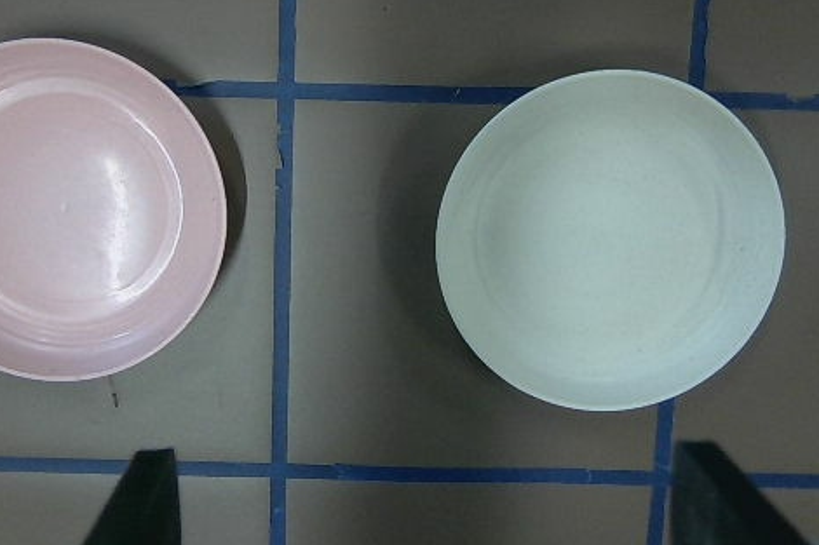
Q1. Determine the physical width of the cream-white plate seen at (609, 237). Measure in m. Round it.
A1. 0.20

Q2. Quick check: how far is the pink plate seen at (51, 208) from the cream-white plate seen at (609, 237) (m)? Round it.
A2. 0.34

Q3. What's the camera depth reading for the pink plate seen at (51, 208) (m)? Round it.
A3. 0.49

